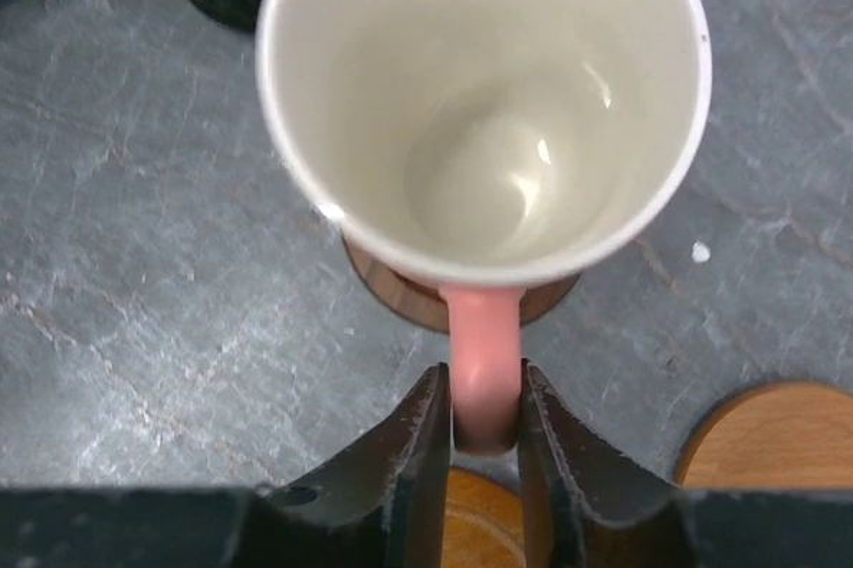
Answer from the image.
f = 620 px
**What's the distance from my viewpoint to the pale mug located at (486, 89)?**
around 14.5 centimetres

